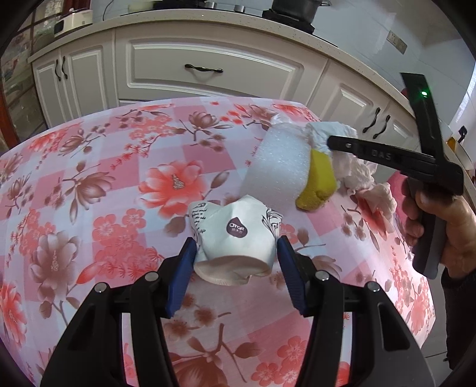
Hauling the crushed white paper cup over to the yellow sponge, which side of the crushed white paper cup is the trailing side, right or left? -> left
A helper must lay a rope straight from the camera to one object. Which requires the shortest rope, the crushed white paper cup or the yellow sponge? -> the crushed white paper cup
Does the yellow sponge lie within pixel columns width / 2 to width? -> yes
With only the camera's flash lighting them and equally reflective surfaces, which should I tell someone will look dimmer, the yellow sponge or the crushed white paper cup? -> the yellow sponge
